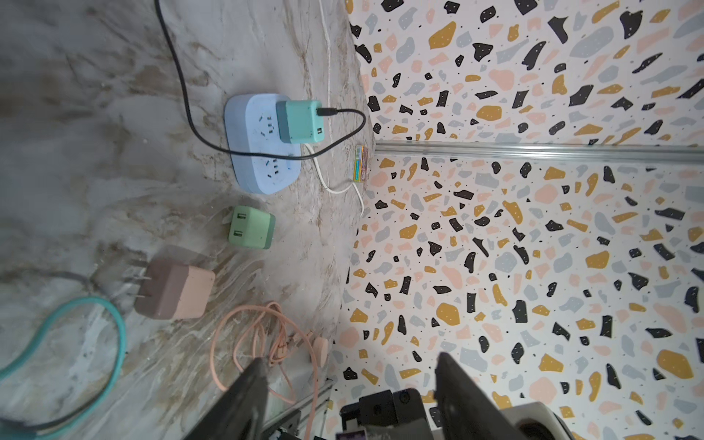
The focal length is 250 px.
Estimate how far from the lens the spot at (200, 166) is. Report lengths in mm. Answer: 227 mm
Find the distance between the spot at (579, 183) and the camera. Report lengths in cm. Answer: 71.8 cm
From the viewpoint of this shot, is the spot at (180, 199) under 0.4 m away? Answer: yes
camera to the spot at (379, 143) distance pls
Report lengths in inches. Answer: 34.4 in
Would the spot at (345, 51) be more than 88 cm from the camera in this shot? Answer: no
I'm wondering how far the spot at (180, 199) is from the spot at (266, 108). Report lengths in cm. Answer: 11.9 cm
